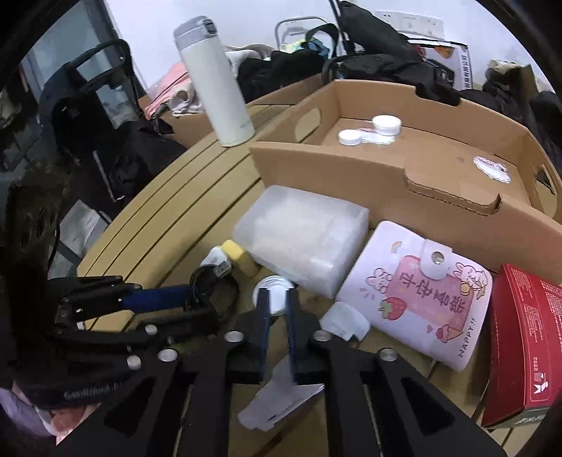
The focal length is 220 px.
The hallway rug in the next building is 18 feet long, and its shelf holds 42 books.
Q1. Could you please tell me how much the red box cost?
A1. I'm afraid the photo can't show how much the red box cost.

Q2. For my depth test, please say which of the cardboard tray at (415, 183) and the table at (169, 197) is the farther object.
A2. The table

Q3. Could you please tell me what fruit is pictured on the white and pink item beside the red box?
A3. Strawberries

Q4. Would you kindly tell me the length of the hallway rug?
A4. The hallway rug is 18 feet long.

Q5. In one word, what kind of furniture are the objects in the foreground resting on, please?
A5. Table

